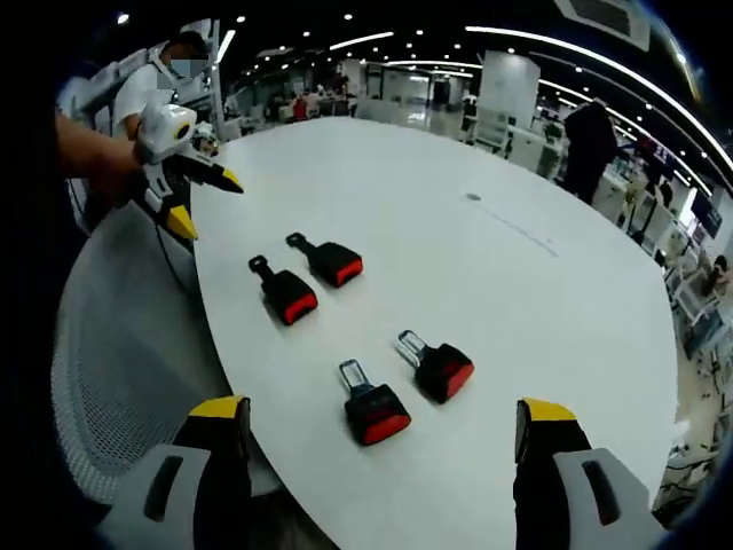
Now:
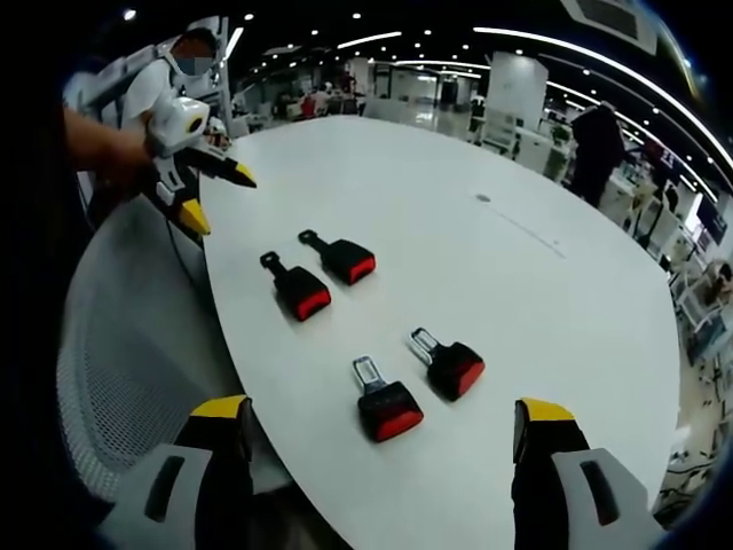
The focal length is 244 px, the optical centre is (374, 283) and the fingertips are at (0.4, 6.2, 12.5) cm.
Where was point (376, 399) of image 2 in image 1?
[363, 402]
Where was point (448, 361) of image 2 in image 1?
[436, 363]
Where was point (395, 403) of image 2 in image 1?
[382, 407]
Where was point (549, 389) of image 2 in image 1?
[541, 389]
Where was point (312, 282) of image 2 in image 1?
[299, 286]
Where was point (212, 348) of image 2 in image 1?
[202, 352]
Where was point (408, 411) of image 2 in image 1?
[395, 415]
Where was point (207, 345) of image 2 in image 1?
[198, 349]
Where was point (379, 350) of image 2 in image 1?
[366, 352]
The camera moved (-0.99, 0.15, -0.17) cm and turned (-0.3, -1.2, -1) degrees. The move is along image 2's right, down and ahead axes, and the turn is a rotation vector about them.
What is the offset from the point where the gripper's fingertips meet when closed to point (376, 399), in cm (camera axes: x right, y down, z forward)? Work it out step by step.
Same point in image 1: (363, 402)
Lens distortion: too large to triangulate
Depth ≈ 20.3 cm
Right of the camera ≈ 0.2 cm
Down from the camera ≈ 10.5 cm
Offset = (right, down, depth) − fingertips = (0.2, 10.5, 20.3) − (0.4, 6.2, 12.5) = (-0.2, 4.3, 7.8) cm
Between the fingers? no
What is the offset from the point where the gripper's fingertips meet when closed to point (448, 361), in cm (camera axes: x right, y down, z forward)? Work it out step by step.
Same point in image 1: (436, 363)
Lens distortion: small
Corrected for the turn = (436, 363) rotated by (0.3, 1.2, 1) degrees = (440, 363)
Disparity in x = 440 − 448 = -8 px, too small to triangulate
Depth ≈ 23.0 cm
Right of the camera ≈ 7.5 cm
Down from the camera ≈ 7.9 cm
Offset = (right, down, depth) − fingertips = (7.5, 7.9, 23.0) − (0.4, 6.2, 12.5) = (7.1, 1.7, 10.5) cm
Between the fingers? no
